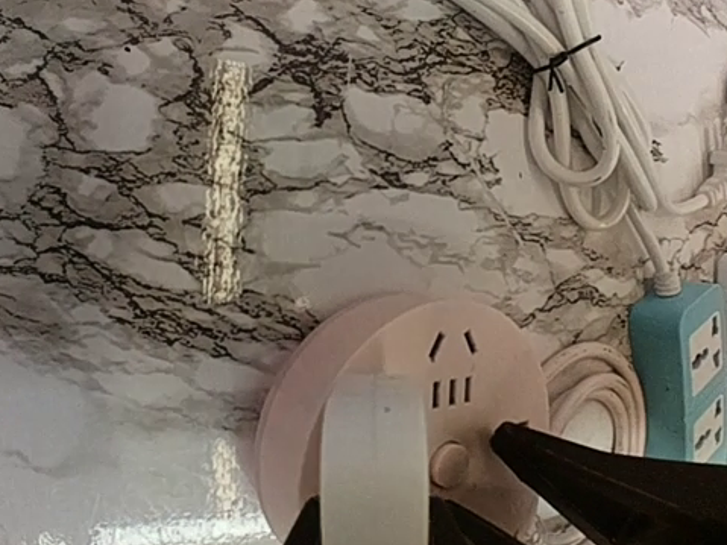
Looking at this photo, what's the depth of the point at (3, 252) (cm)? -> 12.3
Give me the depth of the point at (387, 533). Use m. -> 0.071
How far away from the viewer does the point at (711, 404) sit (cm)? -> 22.3
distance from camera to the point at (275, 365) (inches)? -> 6.2
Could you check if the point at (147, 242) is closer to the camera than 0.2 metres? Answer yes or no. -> Yes.
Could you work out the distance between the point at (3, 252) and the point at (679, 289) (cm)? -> 28.0
